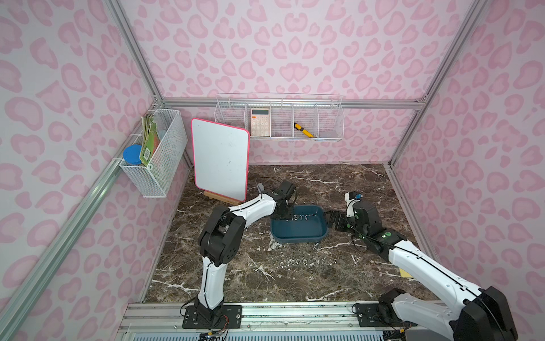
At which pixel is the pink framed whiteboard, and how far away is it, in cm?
(223, 155), 139.9 cm
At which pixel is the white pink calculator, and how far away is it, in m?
(260, 117), 0.964 m
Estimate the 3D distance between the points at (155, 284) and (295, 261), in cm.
55.2
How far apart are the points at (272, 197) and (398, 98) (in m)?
0.763
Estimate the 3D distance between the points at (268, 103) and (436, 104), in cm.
73.4
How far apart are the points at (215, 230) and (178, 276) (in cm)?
44.4
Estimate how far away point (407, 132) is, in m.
1.086
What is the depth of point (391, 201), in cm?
106.7
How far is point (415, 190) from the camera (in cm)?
108.2
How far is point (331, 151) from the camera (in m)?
1.213
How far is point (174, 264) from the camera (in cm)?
87.7
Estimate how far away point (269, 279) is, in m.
0.835
